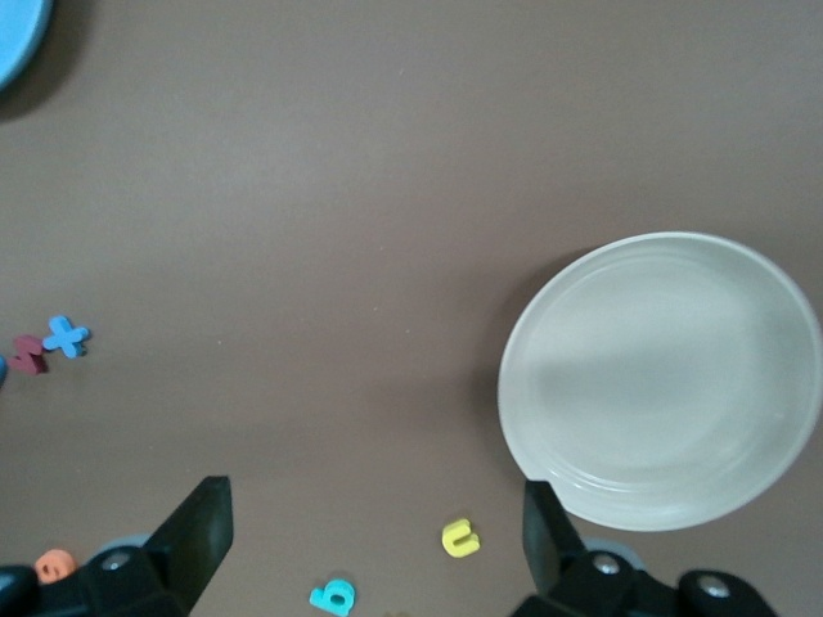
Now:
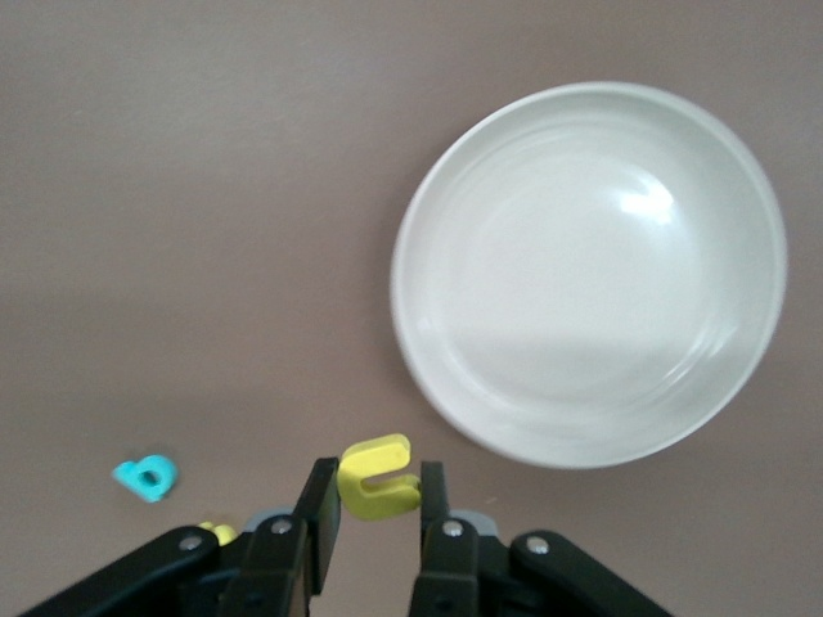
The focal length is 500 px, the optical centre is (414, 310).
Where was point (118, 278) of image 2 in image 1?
[278, 455]
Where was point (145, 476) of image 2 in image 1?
[335, 598]
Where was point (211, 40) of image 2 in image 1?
[309, 265]
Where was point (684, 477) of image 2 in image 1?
[774, 509]
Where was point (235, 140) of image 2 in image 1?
[345, 334]
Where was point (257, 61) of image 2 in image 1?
[349, 271]
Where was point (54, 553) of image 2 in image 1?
out of view
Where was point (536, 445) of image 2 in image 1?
[643, 515]
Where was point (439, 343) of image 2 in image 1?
[545, 454]
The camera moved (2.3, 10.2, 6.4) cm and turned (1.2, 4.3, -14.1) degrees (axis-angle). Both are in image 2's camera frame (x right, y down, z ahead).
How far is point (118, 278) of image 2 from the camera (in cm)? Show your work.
Match in image 1: (278, 455)
Lens distortion: small
Corrected for the turn = (278, 455) rotated by (-1.2, -4.3, 14.1) degrees = (202, 427)
Shift in y = 427 − 278 = 149 px
Pixels from centre = 427 − 310 = 117 px
Depth = (focal length × move down − pixels from centre × move ahead) ÷ shift = (500 × 10.2 − 117 × 6.4) ÷ 149 = (5100 − 748.8) ÷ 149 = 4351.2 ÷ 149 = 29.2 cm
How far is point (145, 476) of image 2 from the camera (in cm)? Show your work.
Match in image 1: (335, 598)
Lens distortion: small
Corrected for the turn = (335, 598) rotated by (-1.2, -4.3, 14.1) degrees = (223, 584)
Shift in y = 584 − 476 = 108 px
Pixels from centre = 584 − 310 = 274 px
Depth = (focal length × move down − pixels from centre × move ahead) ÷ shift = (500 × 10.2 − 274 × 6.4) ÷ 108 = (5100 − 1753.6) ÷ 108 = 3346.4 ÷ 108 = 31.0 cm
